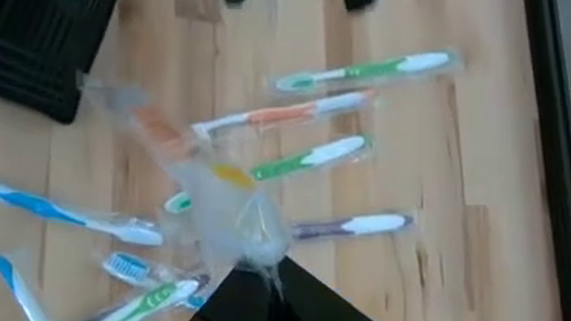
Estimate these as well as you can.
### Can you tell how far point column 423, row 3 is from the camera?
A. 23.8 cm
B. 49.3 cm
B.

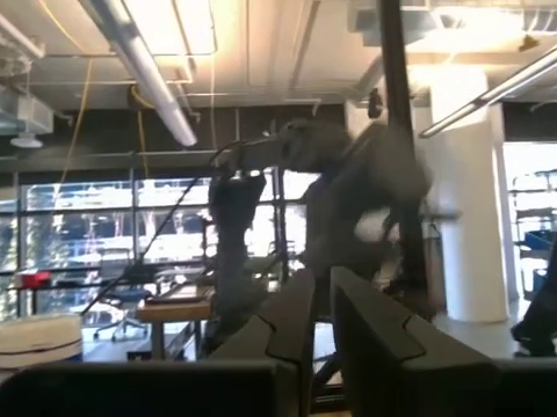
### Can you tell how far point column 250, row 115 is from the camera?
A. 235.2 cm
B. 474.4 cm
B.

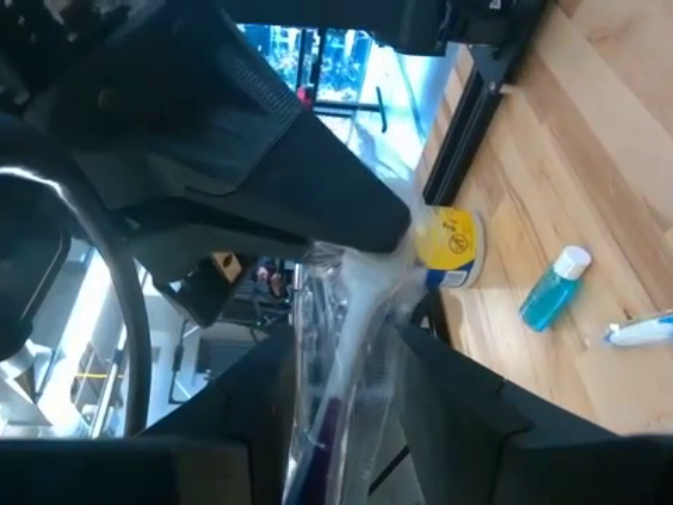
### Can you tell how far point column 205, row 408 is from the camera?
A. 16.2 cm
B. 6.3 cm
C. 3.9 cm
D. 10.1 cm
B.

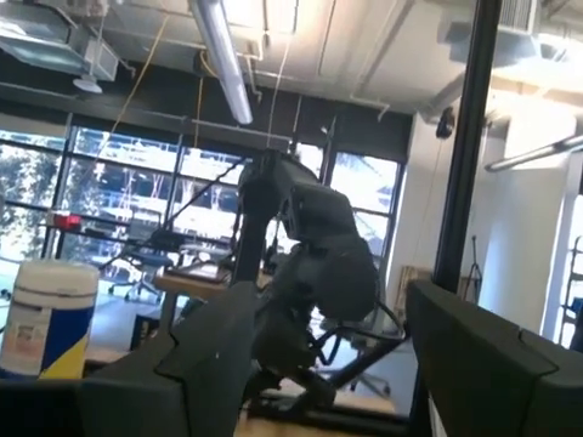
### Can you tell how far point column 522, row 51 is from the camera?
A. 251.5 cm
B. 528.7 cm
A.

